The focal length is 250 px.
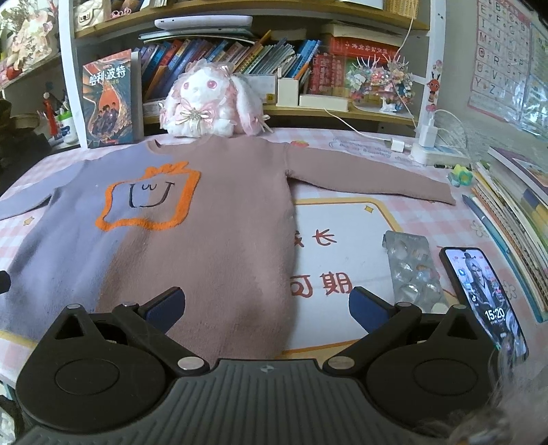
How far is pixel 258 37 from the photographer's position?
1.680 feet

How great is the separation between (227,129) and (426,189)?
15.20 inches

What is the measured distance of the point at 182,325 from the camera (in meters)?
0.186

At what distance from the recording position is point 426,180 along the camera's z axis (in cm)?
37.4

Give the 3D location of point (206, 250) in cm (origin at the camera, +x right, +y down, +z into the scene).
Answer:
(-5.9, 2.2, 24.7)

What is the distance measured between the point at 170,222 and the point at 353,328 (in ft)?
0.728

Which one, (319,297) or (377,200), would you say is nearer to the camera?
(319,297)

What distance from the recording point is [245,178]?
351mm

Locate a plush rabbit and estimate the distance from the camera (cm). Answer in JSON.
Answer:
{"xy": [209, 103], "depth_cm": 46.0}

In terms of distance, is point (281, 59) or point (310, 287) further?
point (281, 59)

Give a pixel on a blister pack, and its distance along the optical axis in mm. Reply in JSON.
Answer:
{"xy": [413, 266], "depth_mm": 227}

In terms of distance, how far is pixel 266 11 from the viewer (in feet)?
1.522

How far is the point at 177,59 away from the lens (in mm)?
518

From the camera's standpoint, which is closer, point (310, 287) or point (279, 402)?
point (279, 402)

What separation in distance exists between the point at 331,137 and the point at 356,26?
32.8cm

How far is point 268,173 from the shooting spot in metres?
0.364

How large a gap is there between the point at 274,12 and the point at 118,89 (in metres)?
0.425

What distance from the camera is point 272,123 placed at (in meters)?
0.583

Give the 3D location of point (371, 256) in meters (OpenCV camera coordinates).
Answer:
(0.110, 0.030, 0.251)

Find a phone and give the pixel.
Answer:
(484, 297)
